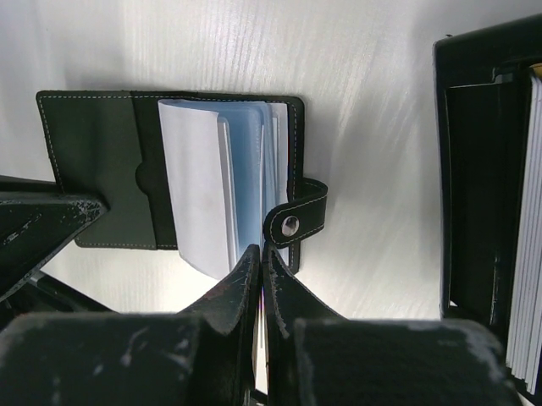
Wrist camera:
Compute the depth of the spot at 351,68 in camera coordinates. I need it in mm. 148 mm
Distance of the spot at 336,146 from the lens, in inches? 6.5 in
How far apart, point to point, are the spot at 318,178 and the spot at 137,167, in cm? 11.0 cm
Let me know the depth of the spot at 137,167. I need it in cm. 20.1 cm
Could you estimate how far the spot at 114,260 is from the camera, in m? 0.272 m
